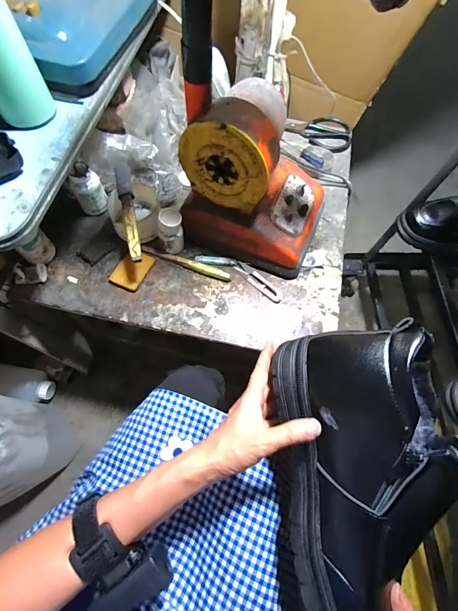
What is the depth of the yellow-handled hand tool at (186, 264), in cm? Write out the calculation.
Edges: (142, 248), (230, 278)
Physical size parallel to the image plane ≈ 16.5 cm
Size in pixels = √((230 - 142)² + (278 - 248)²) = 93 px
Focal length ≈ 300 px
Distance from the camera = focal length × physical size / size in pixels = 300 × 16.5 / 93 = 53.2 cm
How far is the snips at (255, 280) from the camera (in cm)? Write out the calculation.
Edges: (236, 262), (281, 302)
Physical size parallel to the image plane ≈ 10.6 cm
Size in pixels = √((281 - 236)² + (302 - 262)²) = 60 px
Distance from the camera = focal length × physical size / size in pixels = 300 × 10.6 / 60 = 53.0 cm
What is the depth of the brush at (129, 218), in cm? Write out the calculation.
Edges: (120, 163), (135, 261)
Physical size parallel to the image plane ≈ 16.1 cm
Size in pixels = √((135 - 120)² + (261 - 163)²) = 99 px
Distance from the camera = focal length × physical size / size in pixels = 300 × 16.1 / 99 = 48.8 cm
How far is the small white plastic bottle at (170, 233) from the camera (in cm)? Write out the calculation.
Edges: (168, 207), (172, 254)
Physical size parallel to the image plane ≈ 8.2 cm
Size in pixels = √((172 - 168)² + (254 - 207)²) = 47 px
Distance from the camera = focal length × physical size / size in pixels = 300 × 8.2 / 47 = 52.3 cm
